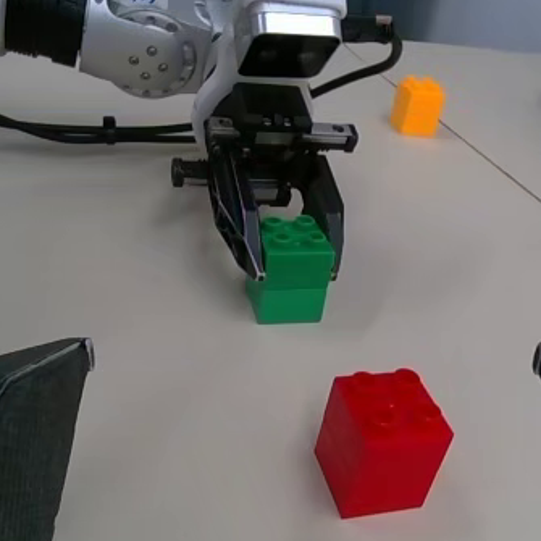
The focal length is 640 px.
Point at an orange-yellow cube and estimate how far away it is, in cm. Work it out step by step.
Pixel: (419, 97)
Opposite edges: (411, 134), (424, 78)
Size in pixels = √((424 - 411)² + (134 - 78)²) = 57 px
Physical size ≈ 4.6 cm
Distance from the camera = focal length · physical size / size in pixels = 640 · 4.6 / 57 = 51.6 cm
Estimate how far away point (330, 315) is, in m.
0.30
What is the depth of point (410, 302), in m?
0.32
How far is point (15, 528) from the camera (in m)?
0.07
